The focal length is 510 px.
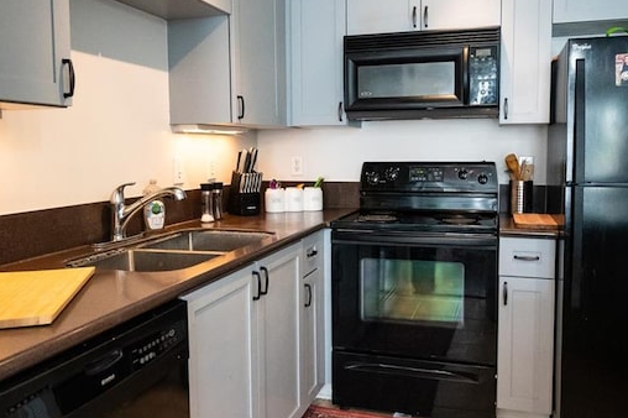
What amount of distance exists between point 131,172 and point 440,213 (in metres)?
1.53

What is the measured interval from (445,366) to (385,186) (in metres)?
0.99

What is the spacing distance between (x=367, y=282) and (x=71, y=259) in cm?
126

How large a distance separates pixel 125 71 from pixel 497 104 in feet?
5.45

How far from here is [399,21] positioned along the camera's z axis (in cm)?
254

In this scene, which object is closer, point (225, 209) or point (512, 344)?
point (512, 344)

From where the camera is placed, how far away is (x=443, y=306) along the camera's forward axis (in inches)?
90.6

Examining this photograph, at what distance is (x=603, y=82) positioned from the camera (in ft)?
5.93

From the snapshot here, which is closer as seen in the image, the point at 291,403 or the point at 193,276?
the point at 193,276

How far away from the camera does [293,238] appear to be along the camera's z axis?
2.05m

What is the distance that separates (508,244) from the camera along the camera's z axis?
85.9 inches

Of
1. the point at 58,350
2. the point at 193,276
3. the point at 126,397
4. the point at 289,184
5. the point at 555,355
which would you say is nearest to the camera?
the point at 58,350

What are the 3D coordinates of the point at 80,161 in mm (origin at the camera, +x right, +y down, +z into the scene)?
(-832, -171, 1868)

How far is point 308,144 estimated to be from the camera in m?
3.04

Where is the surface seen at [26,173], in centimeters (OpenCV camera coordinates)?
(-91, -11, 167)

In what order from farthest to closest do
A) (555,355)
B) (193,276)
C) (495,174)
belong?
(495,174)
(555,355)
(193,276)

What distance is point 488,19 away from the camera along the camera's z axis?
2.40 m

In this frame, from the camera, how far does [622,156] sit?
182 cm

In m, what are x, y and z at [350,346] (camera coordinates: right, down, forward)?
(0.17, 0.65, 2.45)

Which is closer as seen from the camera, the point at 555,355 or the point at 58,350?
the point at 58,350

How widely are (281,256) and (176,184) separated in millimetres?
710

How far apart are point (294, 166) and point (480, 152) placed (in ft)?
3.54

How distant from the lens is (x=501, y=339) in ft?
7.32
